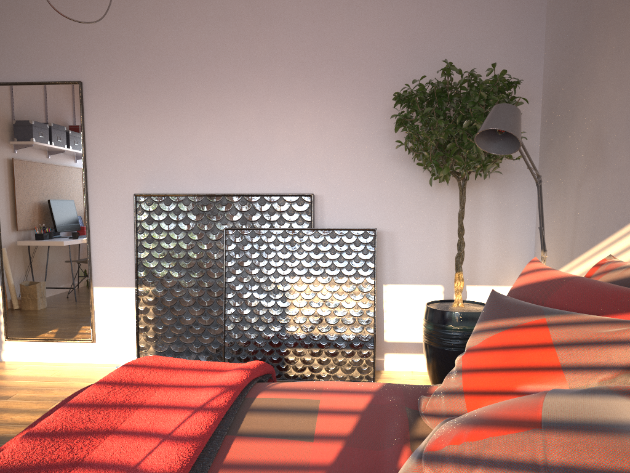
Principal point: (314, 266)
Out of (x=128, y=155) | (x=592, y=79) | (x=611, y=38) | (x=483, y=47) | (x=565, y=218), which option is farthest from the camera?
(x=128, y=155)

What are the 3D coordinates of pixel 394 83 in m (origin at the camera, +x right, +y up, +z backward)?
(0.53, 1.22, -3.63)

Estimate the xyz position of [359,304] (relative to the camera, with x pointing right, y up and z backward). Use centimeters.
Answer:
(29, -25, -360)

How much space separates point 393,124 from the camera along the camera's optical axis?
12.0ft

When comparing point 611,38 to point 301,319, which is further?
point 301,319

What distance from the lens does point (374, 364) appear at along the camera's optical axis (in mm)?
3583

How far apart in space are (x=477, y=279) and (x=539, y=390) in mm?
2385

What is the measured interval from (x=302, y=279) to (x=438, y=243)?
0.97 meters

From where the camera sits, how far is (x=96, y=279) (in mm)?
3958

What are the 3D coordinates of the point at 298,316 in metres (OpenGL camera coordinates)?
(-0.11, -0.34, -3.63)

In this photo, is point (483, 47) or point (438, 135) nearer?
point (438, 135)

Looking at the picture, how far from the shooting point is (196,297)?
149 inches

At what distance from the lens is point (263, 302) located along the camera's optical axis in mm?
3653

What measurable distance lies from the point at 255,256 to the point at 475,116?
1.63 meters

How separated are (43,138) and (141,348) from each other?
5.36 feet

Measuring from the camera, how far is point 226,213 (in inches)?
147

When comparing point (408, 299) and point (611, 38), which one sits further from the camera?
point (408, 299)

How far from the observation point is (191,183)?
3.82 m

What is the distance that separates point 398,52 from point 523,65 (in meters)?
0.81

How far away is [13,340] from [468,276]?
10.9ft

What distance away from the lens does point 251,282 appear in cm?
366

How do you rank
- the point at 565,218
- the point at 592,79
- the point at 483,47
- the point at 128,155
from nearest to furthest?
the point at 592,79 < the point at 565,218 < the point at 483,47 < the point at 128,155

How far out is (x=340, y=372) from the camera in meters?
3.61
